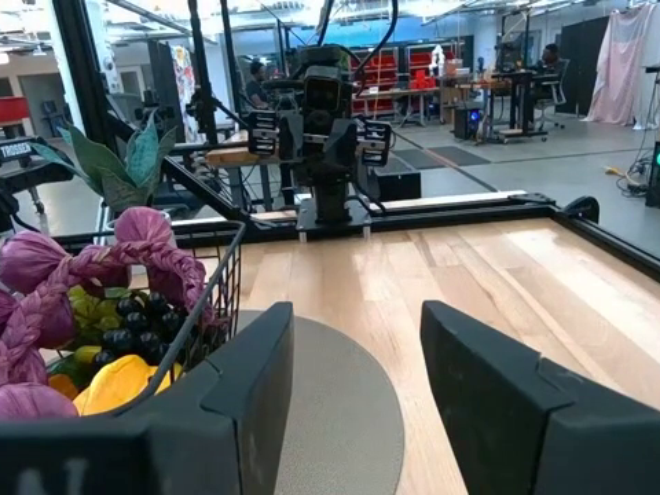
the point at <505, 290> distance to camera: 0.5 metres.
the point at <653, 41> distance from viewpoint: 4.8 metres.
front-most of the point at <205, 146>, the point at <171, 241>: The point at <171, 241>.
